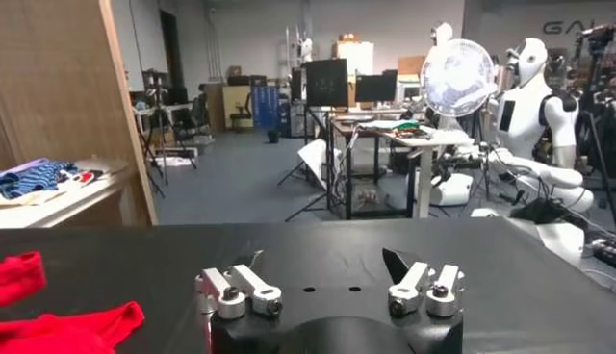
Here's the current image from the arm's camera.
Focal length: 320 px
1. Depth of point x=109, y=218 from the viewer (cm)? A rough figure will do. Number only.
126
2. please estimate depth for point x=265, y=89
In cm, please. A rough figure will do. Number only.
718
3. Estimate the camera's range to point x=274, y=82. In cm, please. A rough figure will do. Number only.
711
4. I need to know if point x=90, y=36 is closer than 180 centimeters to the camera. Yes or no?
Yes
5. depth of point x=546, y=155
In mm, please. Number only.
1629
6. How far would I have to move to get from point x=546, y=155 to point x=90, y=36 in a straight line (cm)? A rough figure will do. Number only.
219
